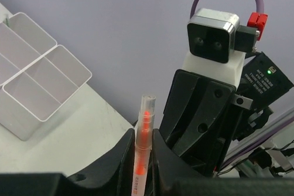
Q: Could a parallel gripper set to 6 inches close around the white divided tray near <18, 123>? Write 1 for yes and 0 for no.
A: 1
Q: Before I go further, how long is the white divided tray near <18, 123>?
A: 7.7 inches
